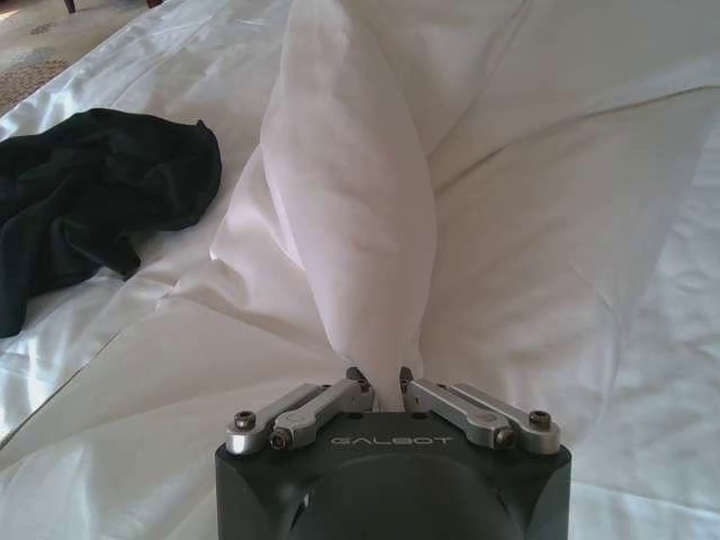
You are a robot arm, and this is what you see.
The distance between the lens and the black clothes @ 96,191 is 536 millimeters.
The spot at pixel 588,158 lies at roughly 377 millimeters from the camera.
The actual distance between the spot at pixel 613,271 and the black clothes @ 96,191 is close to 566 millimeters.
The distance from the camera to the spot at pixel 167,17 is 1059 millimeters.
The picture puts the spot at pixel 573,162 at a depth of 375 millimeters.
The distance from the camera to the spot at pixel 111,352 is 408 millimeters.
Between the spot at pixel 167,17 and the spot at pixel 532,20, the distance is 985 millimeters.
